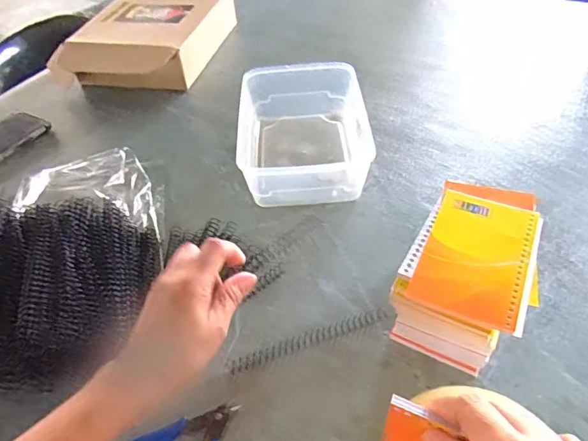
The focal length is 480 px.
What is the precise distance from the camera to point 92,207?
489 mm

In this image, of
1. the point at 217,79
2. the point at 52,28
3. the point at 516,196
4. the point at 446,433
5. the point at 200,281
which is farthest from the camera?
the point at 52,28

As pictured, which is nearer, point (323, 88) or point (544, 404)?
point (544, 404)

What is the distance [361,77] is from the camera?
0.817 metres

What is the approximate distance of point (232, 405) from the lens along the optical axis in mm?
407

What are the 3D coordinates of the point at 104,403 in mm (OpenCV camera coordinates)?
(-121, 117, 305)

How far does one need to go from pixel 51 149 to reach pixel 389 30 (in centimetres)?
68.9

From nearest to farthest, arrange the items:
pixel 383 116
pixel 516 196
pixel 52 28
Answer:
pixel 516 196 → pixel 383 116 → pixel 52 28

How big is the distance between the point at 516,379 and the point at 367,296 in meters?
0.149

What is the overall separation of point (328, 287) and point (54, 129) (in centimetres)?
53.4

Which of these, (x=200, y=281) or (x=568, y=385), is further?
(x=568, y=385)

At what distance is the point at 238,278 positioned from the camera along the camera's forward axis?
0.380m

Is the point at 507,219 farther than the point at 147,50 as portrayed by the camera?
No

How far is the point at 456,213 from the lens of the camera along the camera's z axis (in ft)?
1.398

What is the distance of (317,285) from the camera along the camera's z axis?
0.496 meters

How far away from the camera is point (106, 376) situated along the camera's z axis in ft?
1.029

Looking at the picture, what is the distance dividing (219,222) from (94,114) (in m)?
0.412

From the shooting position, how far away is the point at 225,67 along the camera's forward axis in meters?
0.852

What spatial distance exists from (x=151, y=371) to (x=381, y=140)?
465 mm

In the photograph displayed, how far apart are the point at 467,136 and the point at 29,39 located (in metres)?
1.172

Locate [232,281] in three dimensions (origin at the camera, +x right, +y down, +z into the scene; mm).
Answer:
(-48, 48, 375)

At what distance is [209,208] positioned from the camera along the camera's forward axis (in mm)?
584

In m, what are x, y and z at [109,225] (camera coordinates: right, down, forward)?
(-0.190, 0.006, 0.490)
